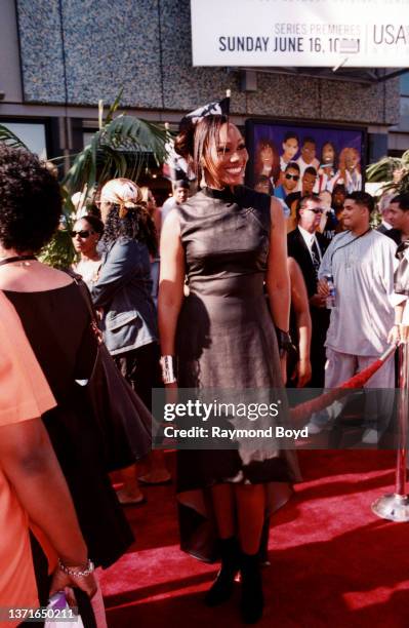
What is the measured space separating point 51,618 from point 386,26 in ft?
27.5

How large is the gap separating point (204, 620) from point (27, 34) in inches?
270

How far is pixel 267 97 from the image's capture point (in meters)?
8.23

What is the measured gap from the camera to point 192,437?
7.47 feet

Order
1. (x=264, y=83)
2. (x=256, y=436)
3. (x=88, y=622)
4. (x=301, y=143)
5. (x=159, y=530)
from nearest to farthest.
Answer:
(x=88, y=622)
(x=256, y=436)
(x=159, y=530)
(x=301, y=143)
(x=264, y=83)

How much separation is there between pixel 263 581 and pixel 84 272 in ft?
7.03

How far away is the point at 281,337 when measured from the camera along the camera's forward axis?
2.46 m

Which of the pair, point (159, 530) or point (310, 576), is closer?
point (310, 576)

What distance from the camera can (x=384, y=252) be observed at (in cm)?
413

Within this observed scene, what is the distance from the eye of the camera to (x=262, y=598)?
2291 mm

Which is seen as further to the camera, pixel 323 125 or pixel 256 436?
pixel 323 125

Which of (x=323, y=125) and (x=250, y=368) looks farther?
(x=323, y=125)

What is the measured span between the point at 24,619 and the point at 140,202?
8.80 feet

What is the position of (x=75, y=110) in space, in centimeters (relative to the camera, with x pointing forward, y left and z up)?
(732, 169, 267)

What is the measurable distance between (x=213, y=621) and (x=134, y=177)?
3725 millimetres

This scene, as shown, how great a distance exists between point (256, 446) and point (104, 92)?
6.35m

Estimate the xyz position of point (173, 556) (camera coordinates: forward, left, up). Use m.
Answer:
(2.77, 0.15, -1.20)

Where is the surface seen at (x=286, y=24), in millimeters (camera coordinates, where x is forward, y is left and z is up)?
(7199, -1057, 3731)

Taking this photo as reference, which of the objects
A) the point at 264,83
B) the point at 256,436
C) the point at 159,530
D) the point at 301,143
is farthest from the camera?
the point at 264,83

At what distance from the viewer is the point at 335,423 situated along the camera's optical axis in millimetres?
4508

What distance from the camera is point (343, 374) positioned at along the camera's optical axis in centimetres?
437

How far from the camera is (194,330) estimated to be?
224cm

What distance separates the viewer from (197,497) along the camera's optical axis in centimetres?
237
